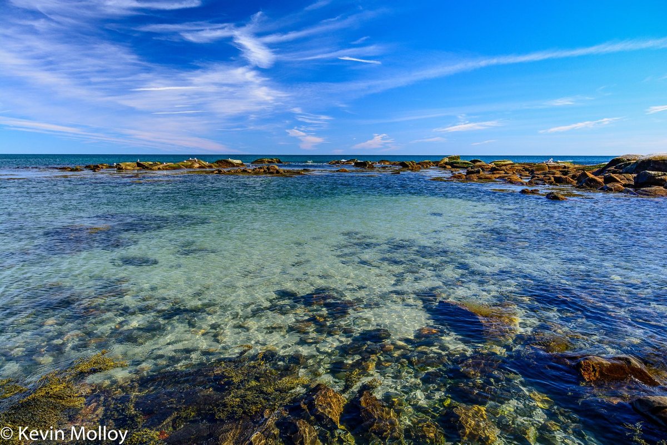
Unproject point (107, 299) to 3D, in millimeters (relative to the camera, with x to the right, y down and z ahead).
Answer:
(-6610, 2252, 9188)

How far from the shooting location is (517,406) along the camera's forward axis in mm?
5180

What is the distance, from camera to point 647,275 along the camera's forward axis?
11.0 m

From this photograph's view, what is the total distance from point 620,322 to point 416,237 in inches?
384

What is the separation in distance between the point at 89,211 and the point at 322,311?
2299 cm

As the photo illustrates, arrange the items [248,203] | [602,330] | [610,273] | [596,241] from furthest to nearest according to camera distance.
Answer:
[248,203]
[596,241]
[610,273]
[602,330]

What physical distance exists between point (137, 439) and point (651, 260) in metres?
17.4

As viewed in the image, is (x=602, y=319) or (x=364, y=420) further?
(x=602, y=319)

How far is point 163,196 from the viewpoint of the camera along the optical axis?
32.0 m

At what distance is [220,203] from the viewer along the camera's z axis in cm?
2825

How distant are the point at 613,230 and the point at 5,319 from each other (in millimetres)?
26068

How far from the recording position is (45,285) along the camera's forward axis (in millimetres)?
9930

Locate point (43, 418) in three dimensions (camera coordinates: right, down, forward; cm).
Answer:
(-447, 302, 485)

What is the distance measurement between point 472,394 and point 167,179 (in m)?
55.9

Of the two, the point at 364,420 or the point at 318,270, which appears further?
the point at 318,270

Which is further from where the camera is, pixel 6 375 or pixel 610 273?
pixel 610 273

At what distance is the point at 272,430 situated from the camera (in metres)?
4.66

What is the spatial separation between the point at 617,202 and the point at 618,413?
3204 centimetres

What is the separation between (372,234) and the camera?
1759 centimetres

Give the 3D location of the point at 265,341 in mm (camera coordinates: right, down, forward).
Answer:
(-1553, 2742, 7223)

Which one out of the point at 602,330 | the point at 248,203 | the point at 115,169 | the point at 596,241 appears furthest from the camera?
the point at 115,169

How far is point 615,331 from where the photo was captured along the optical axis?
7.39m

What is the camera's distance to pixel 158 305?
8.99 m
